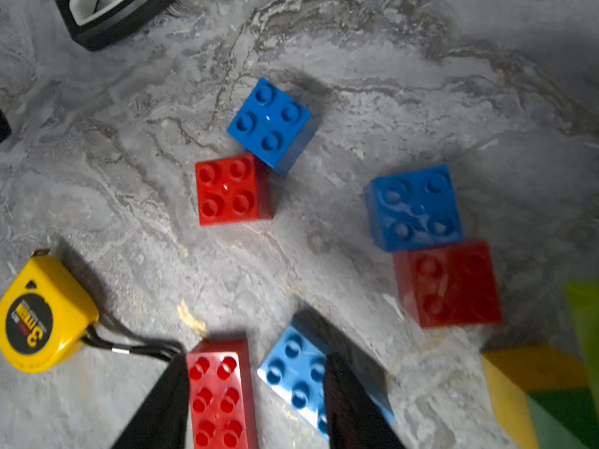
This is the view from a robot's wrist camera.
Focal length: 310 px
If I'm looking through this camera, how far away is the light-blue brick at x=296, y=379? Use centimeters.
It's 16.8 cm away.
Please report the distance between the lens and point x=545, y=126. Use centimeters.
Somewhere near 17.4 cm.
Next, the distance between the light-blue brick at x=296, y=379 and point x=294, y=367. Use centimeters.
The distance is about 0.6 cm.
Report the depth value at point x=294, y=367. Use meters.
Roughly 0.167 m.
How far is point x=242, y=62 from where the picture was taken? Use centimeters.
Around 18.8 cm.
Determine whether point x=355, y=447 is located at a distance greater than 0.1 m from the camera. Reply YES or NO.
NO
